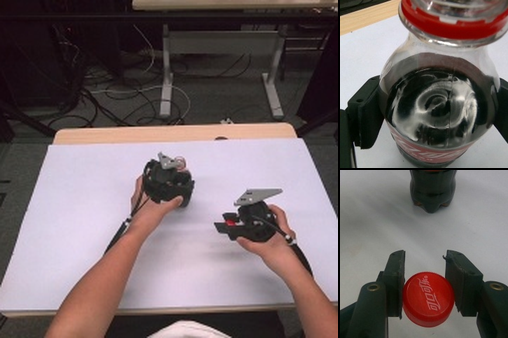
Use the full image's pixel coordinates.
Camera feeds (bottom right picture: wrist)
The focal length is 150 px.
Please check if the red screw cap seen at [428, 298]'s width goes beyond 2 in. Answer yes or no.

no

